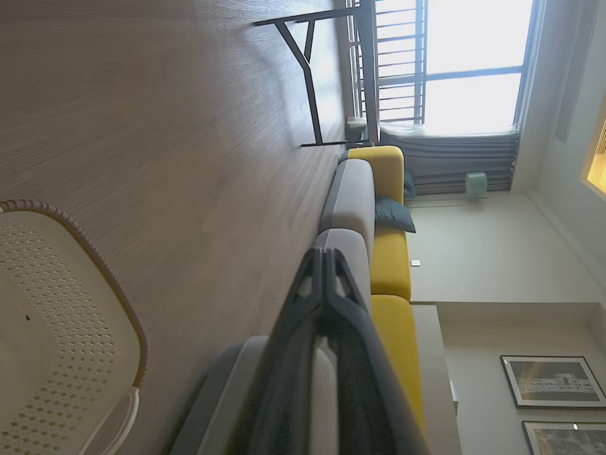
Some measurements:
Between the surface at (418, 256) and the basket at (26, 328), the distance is 9.4 feet.
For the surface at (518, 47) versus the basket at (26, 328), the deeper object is the surface at (518, 47).
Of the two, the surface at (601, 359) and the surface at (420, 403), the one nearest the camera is the surface at (420, 403).
